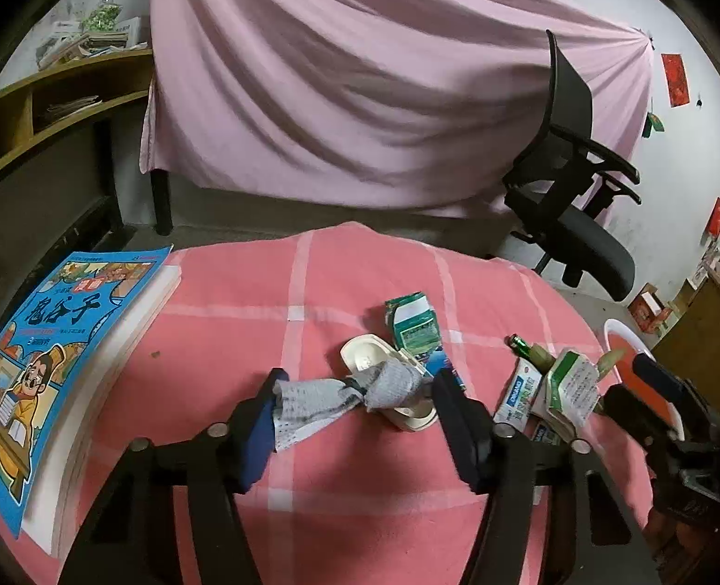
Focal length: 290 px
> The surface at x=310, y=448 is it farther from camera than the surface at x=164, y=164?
no
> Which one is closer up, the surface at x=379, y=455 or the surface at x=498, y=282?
the surface at x=379, y=455
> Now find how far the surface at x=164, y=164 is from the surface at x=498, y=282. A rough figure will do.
95 centimeters
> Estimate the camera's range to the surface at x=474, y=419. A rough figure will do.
8 centimeters
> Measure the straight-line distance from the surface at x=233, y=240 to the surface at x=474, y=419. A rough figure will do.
103 centimeters
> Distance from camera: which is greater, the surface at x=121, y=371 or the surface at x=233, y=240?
the surface at x=233, y=240
